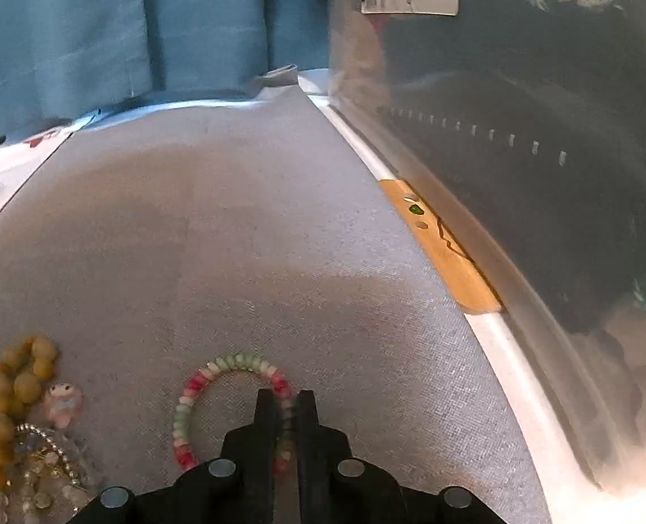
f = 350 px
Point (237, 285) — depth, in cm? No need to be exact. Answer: 17 centimetres
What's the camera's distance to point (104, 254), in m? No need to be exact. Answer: 0.18 metres
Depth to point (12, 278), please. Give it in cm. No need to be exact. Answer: 16 centimetres
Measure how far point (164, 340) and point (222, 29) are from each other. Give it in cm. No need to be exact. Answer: 43 centimetres
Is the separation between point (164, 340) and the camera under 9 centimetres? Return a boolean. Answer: false
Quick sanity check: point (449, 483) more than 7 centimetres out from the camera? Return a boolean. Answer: true
